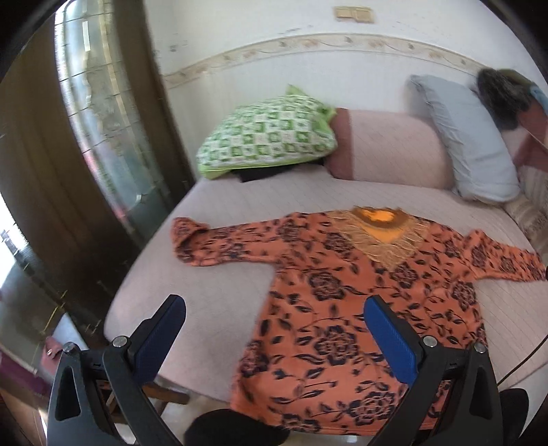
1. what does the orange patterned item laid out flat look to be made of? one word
fabric
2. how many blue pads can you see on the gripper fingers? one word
two
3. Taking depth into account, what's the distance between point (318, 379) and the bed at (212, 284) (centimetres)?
28.9 centimeters
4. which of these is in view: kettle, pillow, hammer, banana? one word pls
pillow
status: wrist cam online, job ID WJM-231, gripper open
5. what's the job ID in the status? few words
job ID WJM-231
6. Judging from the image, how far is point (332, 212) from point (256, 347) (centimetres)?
38.5 centimeters
